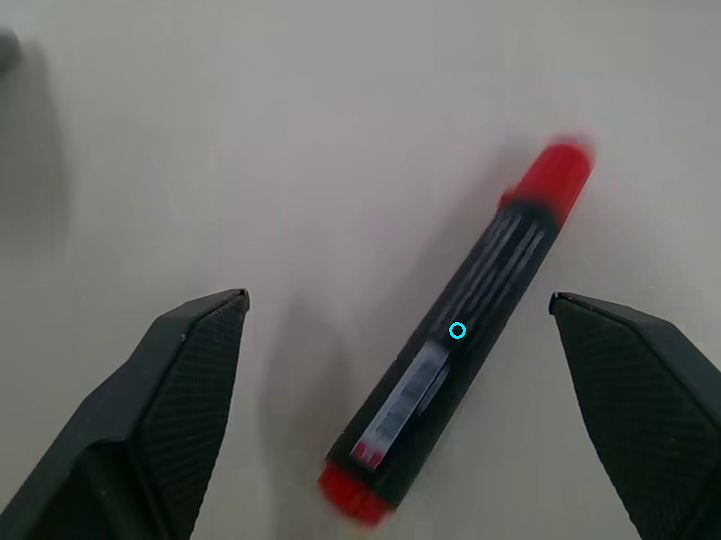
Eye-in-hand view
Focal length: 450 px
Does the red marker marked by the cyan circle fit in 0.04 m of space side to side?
yes
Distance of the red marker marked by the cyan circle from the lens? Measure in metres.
0.109
